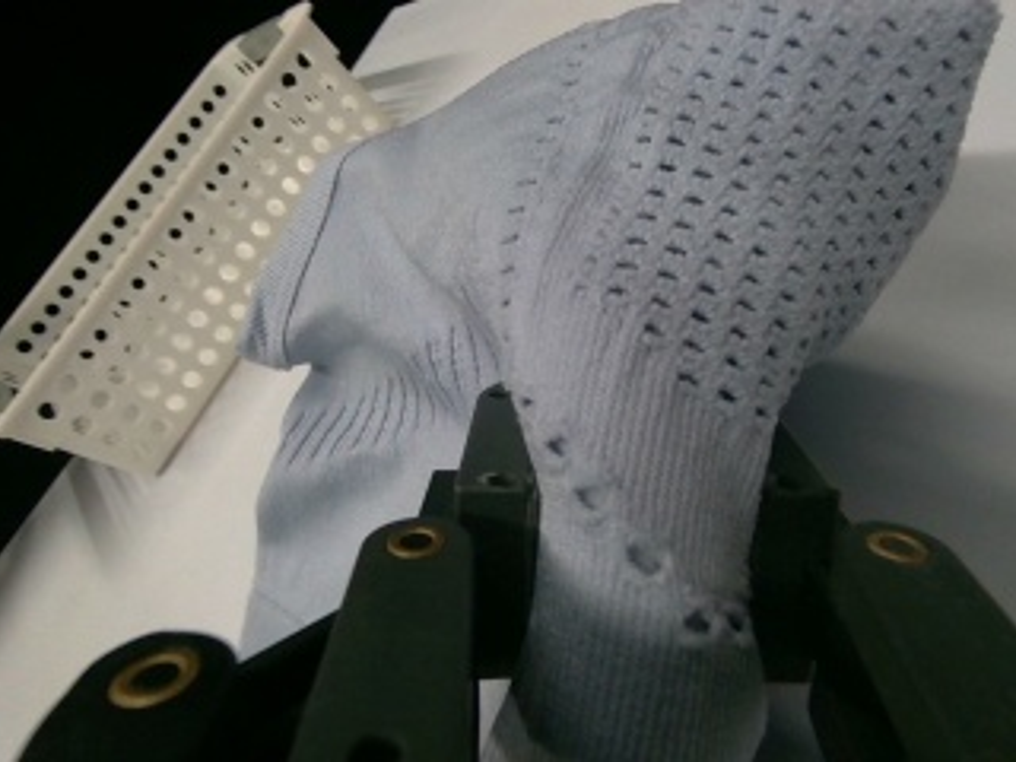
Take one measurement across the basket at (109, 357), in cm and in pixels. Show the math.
Real size ≈ 23.9 cm
Edge pixels: (45, 448), (336, 59)
Size in the image = √((336 - 45)² + (448 - 59)²) = 486 px
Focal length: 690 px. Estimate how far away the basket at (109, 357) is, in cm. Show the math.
Distance from the camera = focal length · real size / size in the image = 690 · 23.9 / 486 = 33.9 cm
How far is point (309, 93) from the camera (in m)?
0.36
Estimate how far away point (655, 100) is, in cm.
7.6
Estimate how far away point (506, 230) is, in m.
0.08
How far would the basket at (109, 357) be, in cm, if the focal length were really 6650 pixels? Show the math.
Distance from the camera = focal length · real size / size in the image = 6650 · 23.9 / 486 = 327.0 cm
